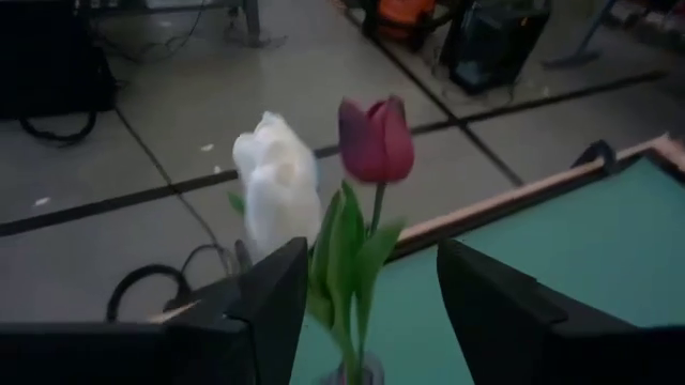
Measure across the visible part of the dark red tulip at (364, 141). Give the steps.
Real size ≈ 3.7 cm
Opposite edges: (340, 144), (411, 138)
Apparent size = √((411 − 340)² + (144 − 138)²) = 71 px
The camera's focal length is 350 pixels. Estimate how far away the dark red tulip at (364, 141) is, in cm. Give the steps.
Depth = focal length × real size / apparent size = 350 × 3.7 / 71 = 18.2 cm
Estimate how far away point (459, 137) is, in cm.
219.5
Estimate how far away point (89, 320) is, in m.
1.208
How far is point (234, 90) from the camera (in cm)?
222.2
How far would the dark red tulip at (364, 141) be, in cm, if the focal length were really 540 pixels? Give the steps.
Depth = focal length × real size / apparent size = 540 × 3.7 / 71 = 28.1 cm
